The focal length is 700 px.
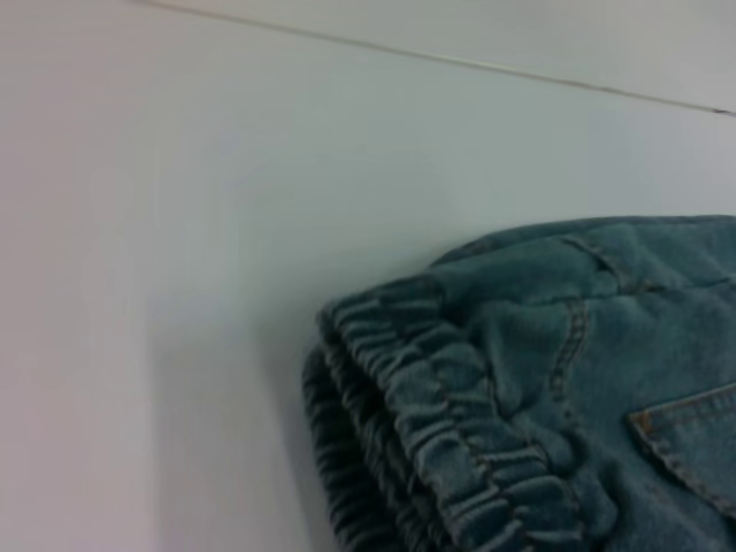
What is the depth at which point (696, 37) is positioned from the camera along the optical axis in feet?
1.838

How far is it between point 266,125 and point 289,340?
4.06 inches

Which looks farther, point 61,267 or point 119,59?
point 119,59

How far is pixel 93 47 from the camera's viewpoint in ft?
0.921

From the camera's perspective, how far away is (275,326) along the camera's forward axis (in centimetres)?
24.2

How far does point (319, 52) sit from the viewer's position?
0.342 m

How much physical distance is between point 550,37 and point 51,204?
340 mm

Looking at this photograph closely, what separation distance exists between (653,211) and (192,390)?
0.276 metres

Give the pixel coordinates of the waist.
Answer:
(426, 392)

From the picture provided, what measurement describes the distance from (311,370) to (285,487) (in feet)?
0.126

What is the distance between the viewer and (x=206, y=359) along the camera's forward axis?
0.225 meters

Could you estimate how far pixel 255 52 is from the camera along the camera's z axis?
0.321m

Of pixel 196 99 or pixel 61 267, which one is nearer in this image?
pixel 61 267

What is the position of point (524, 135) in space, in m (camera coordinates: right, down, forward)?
(0.087, -0.077, 0.374)

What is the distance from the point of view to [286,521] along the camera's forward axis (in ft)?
0.679

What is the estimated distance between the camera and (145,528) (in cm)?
19.0

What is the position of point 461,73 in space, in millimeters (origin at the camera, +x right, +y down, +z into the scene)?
(56, -113, 385)

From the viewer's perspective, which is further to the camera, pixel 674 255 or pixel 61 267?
pixel 674 255
